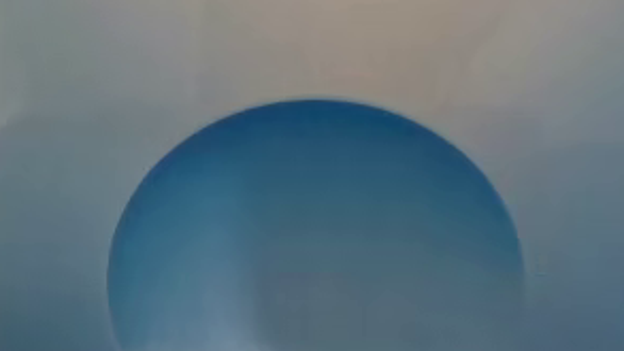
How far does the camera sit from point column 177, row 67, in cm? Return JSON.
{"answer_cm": 6.8}
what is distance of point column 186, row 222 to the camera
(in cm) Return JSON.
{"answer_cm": 7.2}
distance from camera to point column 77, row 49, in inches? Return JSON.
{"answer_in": 2.6}
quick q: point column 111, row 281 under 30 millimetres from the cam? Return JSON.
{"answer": false}
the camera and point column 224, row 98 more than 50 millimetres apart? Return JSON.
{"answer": true}
